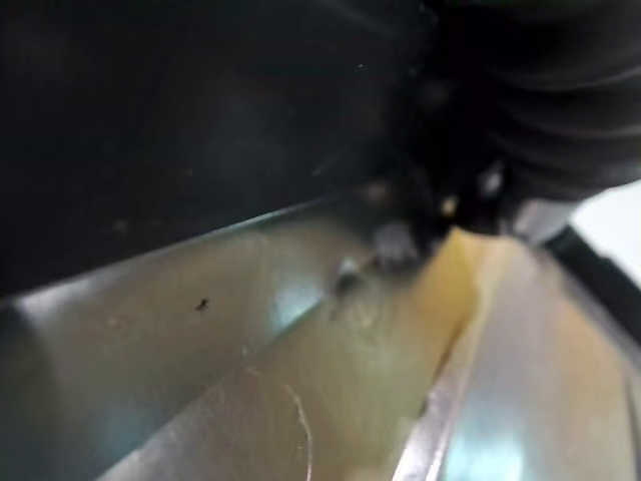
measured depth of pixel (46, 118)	2.5 in
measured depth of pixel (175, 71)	2.9 in
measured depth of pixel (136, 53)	2.6 in
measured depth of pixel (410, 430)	2.8 in
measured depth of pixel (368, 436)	3.2 in
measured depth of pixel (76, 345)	3.2 in
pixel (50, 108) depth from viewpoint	2.4 in
